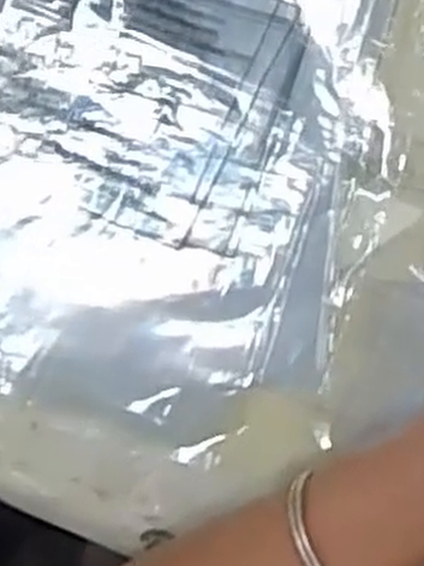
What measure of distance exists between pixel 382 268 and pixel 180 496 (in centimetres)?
14.7

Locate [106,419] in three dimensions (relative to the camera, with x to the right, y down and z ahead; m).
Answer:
(-0.051, 0.066, 0.476)

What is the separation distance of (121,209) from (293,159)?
93 millimetres

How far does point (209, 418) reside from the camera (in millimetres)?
466

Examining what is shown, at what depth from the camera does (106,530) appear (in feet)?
1.541

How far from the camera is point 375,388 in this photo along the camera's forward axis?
45.8 centimetres

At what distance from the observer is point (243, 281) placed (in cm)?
47.2

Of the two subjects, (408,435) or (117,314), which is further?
(117,314)

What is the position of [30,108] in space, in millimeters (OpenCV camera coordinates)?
(-99, -95, 503)

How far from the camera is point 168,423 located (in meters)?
0.469

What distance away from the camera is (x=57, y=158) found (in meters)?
0.498

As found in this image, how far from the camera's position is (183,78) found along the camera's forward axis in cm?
49.4

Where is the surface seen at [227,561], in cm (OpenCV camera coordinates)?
(0.7, 11.6, 41.4)

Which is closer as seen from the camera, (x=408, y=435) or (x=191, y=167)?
(x=408, y=435)

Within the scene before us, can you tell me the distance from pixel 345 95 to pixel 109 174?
5.19 inches

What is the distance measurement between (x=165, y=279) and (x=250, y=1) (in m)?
0.162

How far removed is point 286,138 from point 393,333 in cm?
11.4

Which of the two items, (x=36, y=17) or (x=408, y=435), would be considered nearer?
(x=408, y=435)

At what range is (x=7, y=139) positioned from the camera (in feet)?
1.642

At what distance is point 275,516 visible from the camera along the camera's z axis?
16.54 inches

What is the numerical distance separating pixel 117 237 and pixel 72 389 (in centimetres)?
7.8
